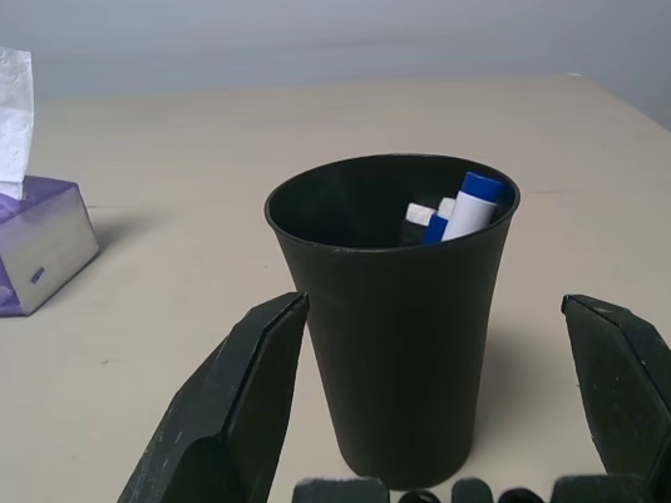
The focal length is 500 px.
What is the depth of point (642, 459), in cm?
8.6
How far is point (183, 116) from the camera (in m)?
0.843
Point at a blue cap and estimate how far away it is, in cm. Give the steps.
Location: (478, 186)
Endpoints: (463, 181), (500, 193)
Size in the image = sqrt((500 - 463)^2 + (193 - 181)^2) = 39 px
Real size: about 1.4 cm
Depth = focal length * real size / size in the image = 500 * 1.4 / 39 = 17.9 cm
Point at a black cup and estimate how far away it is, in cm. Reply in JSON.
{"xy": [396, 311], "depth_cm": 14.8}
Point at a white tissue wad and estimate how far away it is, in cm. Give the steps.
Location: (9, 64)
Endpoints: (11, 49), (11, 196)
Size in the image = 196 - 49 = 147 px
Real size: about 9.8 cm
Depth = focal length * real size / size in the image = 500 * 9.8 / 147 = 33.3 cm
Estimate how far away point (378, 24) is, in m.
1.277
